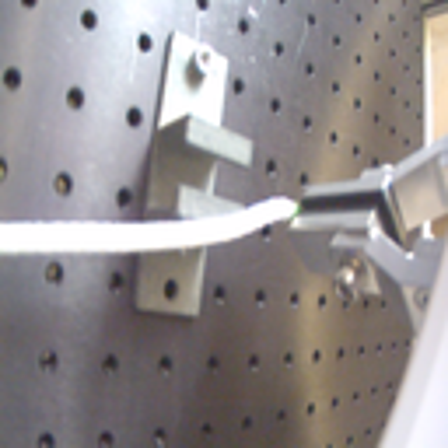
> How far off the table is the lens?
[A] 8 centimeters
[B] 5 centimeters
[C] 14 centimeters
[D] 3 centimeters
[C] 14 centimeters
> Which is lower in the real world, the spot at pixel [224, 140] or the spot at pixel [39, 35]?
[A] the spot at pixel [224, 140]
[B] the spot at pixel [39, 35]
[B] the spot at pixel [39, 35]
